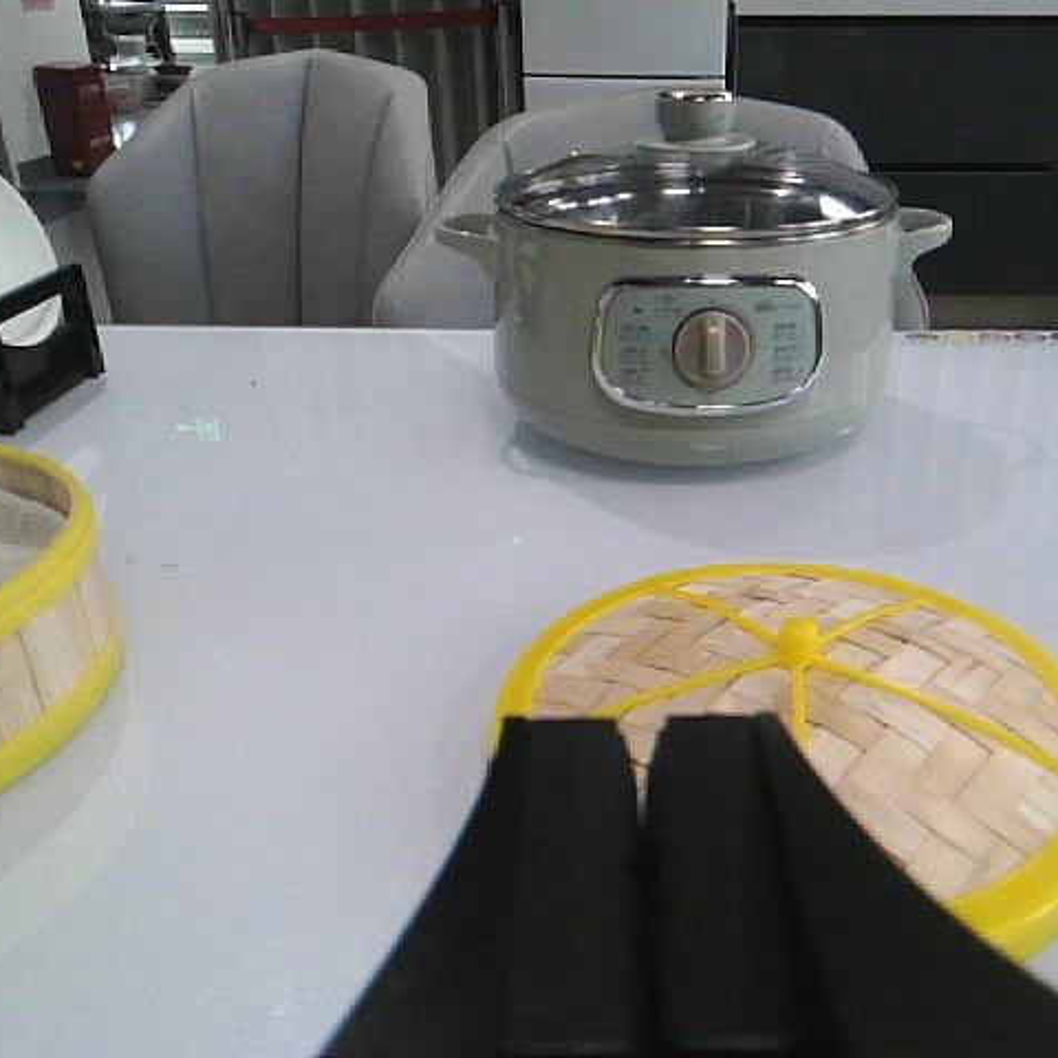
width of the electric pot at column 693, row 281: 25.9 cm
Distance (the woven lid at column 957, row 739, the electric pot at column 693, row 281): 28.0 cm
